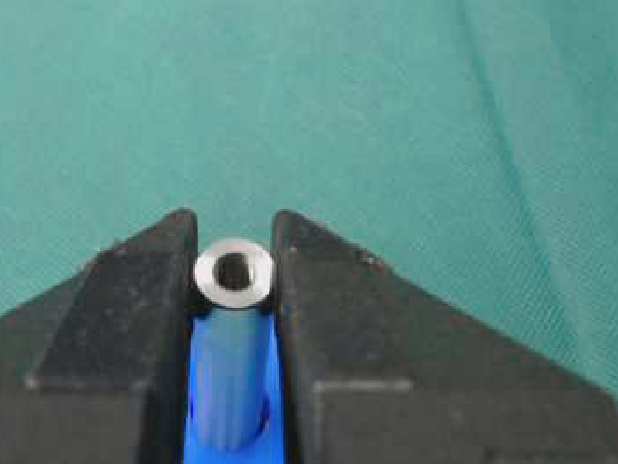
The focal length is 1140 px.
Operator: dist the surface at (x=525, y=283) to the shaft located at (x=236, y=301)?
Robot: 5.5 inches
Operator: How far away does the shaft located at (x=236, y=301) sit from the point where this was shot?
Robot: 5.5 inches
Operator: Judging from the image, how far is the surface at (x=290, y=145) from the surface at (x=199, y=280)?
Robot: 5.6 inches
Operator: Please determine how far apart the surface at (x=230, y=218) and the surface at (x=402, y=166) are.
Robot: 1.7 inches
Operator: Is the surface at (x=402, y=166) nearer to the camera than the surface at (x=199, y=280), or the other way round?
Robot: The surface at (x=199, y=280)
Operator: How far away does the surface at (x=360, y=146) sit from the point where this was shot?
Robot: 11.0 inches
Operator: Range to the surface at (x=525, y=283)?
Robot: 10.4 inches
